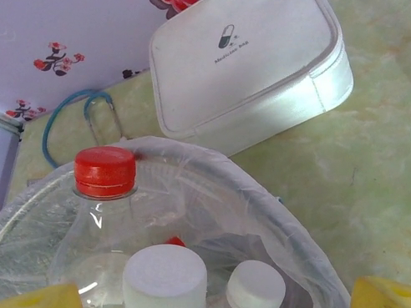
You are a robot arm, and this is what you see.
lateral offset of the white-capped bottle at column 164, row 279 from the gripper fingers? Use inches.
left by 0.7
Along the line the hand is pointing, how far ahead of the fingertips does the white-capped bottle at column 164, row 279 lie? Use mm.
23
